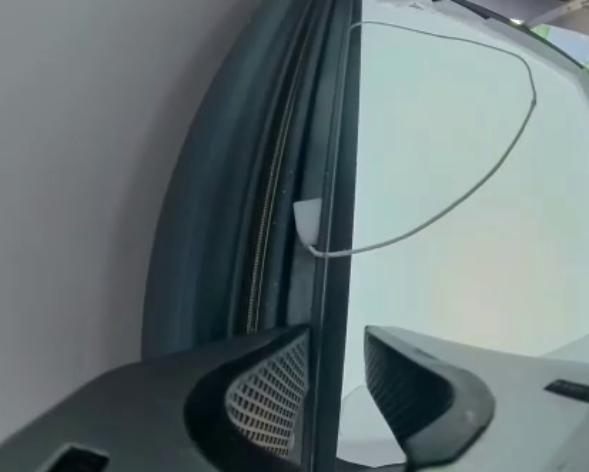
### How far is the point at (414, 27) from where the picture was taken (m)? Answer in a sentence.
The range from the camera to the point at (414, 27) is 0.268 m.

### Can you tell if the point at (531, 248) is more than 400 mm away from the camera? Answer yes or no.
no

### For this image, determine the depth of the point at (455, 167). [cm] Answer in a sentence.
The distance from the camera to the point at (455, 167) is 21.0 cm.

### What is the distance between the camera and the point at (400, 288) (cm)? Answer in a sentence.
Looking through the camera, the point at (400, 288) is about 19.6 cm away.

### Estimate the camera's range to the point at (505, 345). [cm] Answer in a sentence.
Measured from the camera, the point at (505, 345) is 16.2 cm away.

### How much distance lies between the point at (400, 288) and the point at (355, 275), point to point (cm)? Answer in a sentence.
distance from the point at (400, 288) to the point at (355, 275) is roughly 4.7 cm

